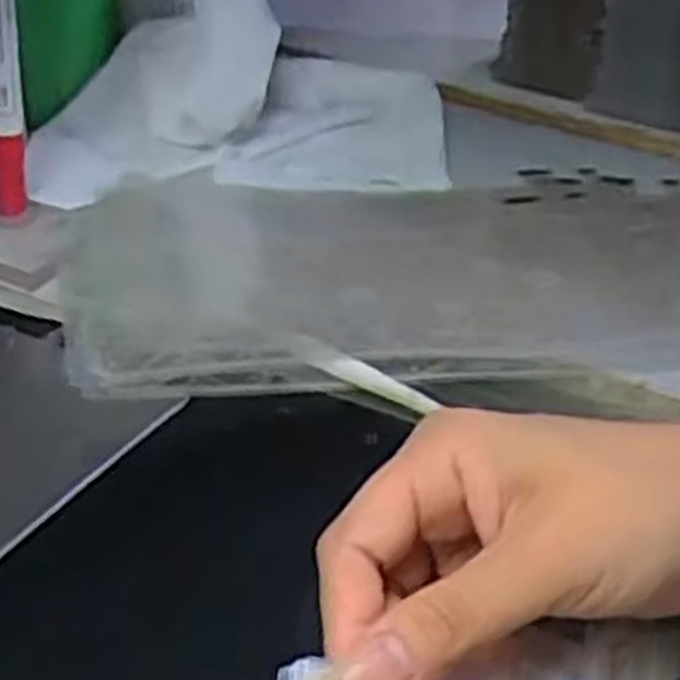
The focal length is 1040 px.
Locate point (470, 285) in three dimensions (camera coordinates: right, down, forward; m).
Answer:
(0.062, -0.026, 0.489)

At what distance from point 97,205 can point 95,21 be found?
12.2cm

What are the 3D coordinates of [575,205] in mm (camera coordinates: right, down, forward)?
(132, -75, 573)

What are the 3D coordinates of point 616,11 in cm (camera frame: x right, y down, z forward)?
(17.7, -21.1, 65.5)

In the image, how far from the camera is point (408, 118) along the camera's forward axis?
0.646 meters

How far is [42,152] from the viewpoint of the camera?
1.920 feet

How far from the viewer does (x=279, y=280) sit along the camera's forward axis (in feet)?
1.587

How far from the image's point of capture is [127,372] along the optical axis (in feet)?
1.349

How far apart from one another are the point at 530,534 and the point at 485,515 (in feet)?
0.061

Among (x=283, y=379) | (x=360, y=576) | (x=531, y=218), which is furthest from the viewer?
(x=531, y=218)

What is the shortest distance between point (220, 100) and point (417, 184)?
0.121m

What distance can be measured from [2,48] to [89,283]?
11.1 centimetres

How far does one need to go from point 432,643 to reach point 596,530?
0.156 feet

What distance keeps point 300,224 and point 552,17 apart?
10.31 inches

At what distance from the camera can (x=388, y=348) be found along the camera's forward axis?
0.440 m

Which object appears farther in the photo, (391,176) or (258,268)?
(391,176)

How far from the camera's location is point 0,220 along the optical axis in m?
0.521

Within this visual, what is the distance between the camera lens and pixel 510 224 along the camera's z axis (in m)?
0.548

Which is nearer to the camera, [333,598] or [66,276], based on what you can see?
[333,598]

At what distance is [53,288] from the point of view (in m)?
0.481

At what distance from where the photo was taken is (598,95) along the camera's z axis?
0.695 meters

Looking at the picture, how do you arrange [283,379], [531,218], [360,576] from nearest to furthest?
[360,576] → [283,379] → [531,218]

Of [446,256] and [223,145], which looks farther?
[223,145]
